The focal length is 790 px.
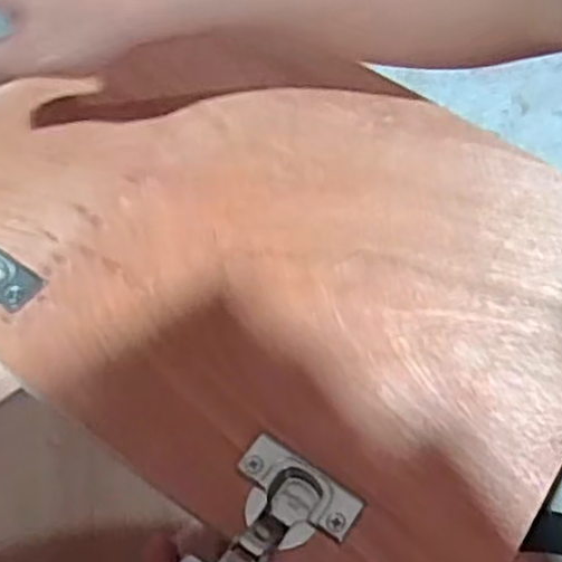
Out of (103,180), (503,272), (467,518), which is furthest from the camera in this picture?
(103,180)

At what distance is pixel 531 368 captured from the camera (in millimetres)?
412

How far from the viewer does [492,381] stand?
410 millimetres

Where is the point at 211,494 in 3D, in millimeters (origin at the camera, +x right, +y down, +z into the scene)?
(-30, 99, 401)

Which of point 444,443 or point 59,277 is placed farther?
point 59,277

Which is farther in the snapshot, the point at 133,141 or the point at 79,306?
the point at 133,141

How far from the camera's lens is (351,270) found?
0.45m

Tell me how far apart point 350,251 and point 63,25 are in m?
0.20

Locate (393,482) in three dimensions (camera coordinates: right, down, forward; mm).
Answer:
(56, 96, 388)

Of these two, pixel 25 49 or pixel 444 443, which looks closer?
pixel 444 443

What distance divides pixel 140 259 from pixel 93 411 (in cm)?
8.7

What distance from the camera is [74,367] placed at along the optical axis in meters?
0.43

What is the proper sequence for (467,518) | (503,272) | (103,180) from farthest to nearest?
(103,180), (503,272), (467,518)

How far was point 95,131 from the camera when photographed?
515 millimetres

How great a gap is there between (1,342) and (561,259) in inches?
12.00

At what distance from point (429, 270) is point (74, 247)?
19.9 cm

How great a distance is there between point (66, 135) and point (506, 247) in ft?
0.92

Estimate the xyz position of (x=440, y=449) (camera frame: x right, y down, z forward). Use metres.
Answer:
(0.080, 0.083, 0.395)

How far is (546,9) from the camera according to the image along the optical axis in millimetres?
407

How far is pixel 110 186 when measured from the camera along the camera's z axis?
492 mm

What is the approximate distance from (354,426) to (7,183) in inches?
9.93

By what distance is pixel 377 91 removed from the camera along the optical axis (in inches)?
20.55

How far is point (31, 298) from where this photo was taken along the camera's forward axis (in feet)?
1.49
